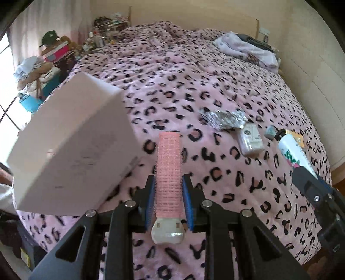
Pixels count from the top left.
Operator: At what distance from the camera does point (273,95) appear? A rough figure will do.
Robot: 46 centimeters
Operator: Camera-to-pink hair roller at (169,172) range? A rough figure will do.
Robot: 12 centimeters
Operator: Are the camera and the white box at (71,148) separated by more than 6.2 centimeters?
Robot: yes
Operator: What is the Euclidean distance between point (66,139) and the pink hair roller at (169,172)? A rough figure will do.
Robot: 11 centimeters
Operator: Tell me the distance between the camera and point (72,114). A rough figure will do.
Robot: 11 centimeters
Operator: Which is farther from the spot the photo was taken from, point (193,32) or point (66,139)?
Robot: point (193,32)
Operator: Can you tell me which is farther away, point (66,179) or point (253,208)?
Robot: point (253,208)
Operator: At what distance from the camera does point (93,215) appear? A rough figure will do.
Robot: 6 centimeters
